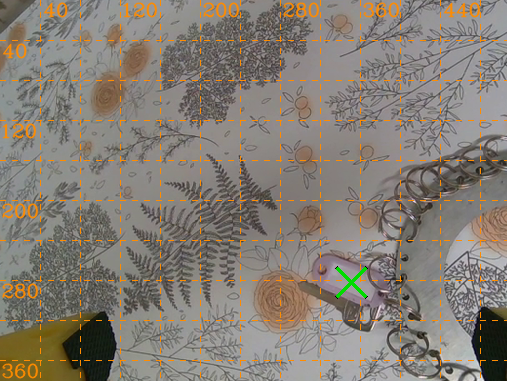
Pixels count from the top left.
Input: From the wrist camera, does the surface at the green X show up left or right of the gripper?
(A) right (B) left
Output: A
